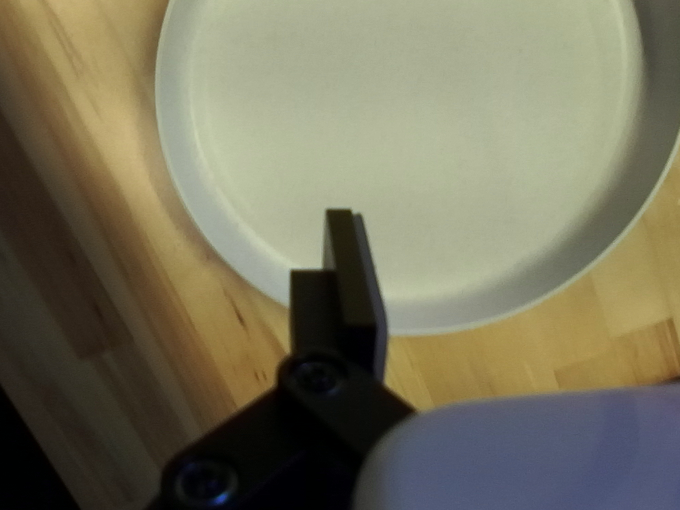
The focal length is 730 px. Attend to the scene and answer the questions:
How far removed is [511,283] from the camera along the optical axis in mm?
398

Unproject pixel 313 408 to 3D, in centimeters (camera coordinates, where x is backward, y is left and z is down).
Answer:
(-9.9, 0.4, 2.0)

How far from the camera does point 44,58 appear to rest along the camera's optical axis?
1.122ft

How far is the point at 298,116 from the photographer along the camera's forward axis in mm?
361

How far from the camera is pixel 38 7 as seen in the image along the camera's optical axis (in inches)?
13.13

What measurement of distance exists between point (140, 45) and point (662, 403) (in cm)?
31.6

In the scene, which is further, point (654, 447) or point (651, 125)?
point (651, 125)

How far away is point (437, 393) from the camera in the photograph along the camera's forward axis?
43.2cm

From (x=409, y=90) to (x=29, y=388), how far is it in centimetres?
26.7

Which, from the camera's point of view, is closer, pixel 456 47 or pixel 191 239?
pixel 456 47

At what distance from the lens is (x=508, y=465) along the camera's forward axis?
0.074 metres

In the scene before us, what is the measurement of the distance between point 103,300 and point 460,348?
200 mm

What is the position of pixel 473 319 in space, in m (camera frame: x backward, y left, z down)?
(-0.391, -0.068, 0.033)

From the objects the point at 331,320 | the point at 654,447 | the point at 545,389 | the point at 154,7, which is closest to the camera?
the point at 654,447

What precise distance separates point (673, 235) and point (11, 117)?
34.8cm

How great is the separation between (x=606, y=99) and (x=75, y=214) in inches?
10.76

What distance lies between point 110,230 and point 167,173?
0.045 metres

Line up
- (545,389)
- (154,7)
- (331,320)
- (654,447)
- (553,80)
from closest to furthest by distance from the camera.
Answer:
(654,447) → (331,320) → (154,7) → (553,80) → (545,389)

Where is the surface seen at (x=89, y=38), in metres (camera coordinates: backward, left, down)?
(-0.341, 0.121, -0.104)

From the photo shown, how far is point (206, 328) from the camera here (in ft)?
1.324

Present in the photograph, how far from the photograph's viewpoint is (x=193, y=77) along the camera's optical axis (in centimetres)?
34.7

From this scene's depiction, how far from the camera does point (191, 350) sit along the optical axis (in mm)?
408

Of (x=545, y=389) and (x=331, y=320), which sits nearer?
(x=331, y=320)
